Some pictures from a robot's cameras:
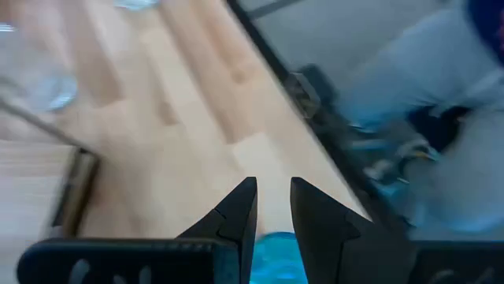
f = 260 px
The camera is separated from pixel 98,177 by 28.8cm.
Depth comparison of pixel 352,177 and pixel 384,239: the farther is pixel 352,177.
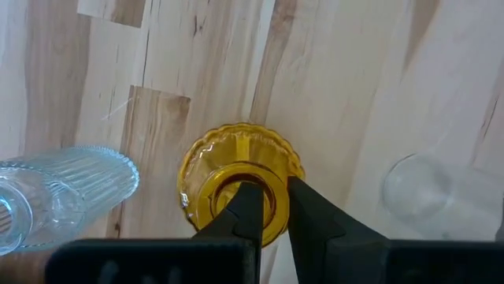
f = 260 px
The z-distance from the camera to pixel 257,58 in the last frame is 18.2cm.
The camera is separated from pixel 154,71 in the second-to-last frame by 34.1cm.
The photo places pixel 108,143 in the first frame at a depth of 30.3cm.
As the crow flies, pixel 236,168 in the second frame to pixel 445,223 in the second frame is 19.4cm.
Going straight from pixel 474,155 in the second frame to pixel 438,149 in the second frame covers 3.0cm.
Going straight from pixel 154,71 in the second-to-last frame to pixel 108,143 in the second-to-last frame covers 11.2cm.
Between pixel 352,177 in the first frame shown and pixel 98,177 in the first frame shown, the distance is 28.8cm.
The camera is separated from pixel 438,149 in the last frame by 19.6cm.
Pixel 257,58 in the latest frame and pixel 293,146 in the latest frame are 6.9cm apart.
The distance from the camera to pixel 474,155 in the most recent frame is 19.7cm.
